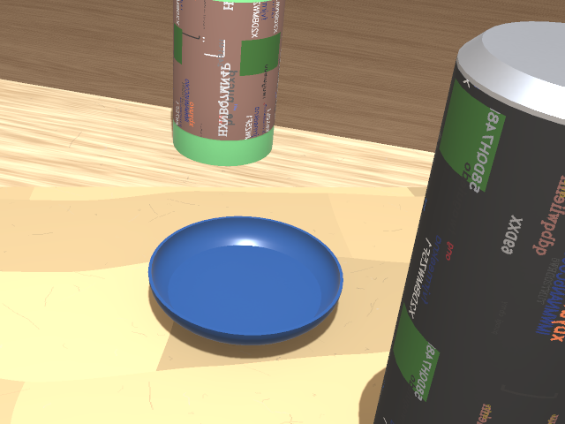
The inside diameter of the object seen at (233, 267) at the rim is 7.2 cm.
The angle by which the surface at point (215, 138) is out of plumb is 1°.
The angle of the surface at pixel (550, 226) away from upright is 0°.
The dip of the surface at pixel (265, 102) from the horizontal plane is 90°.
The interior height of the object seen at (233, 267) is 1.0 cm.
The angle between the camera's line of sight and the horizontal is 32°.
